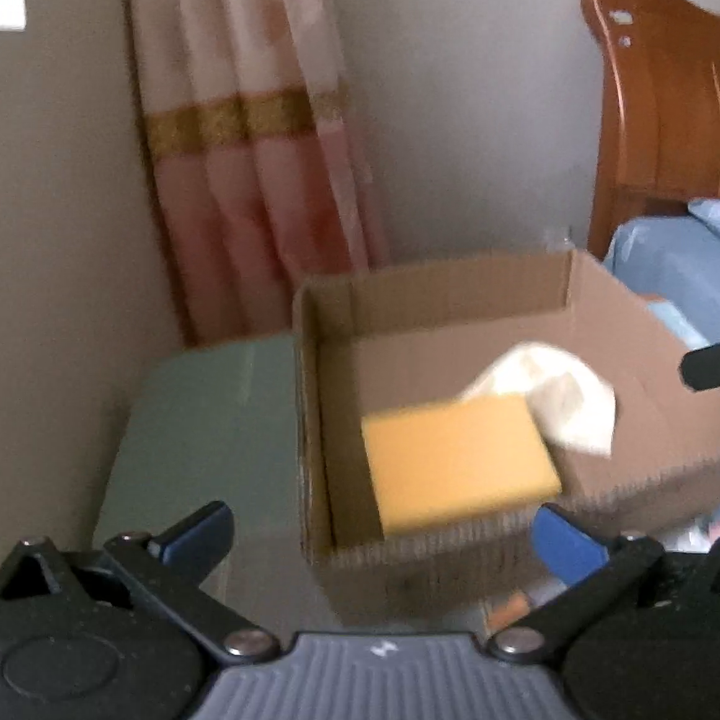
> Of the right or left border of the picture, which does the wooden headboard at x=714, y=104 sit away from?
left
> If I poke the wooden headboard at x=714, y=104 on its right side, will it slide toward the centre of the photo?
yes
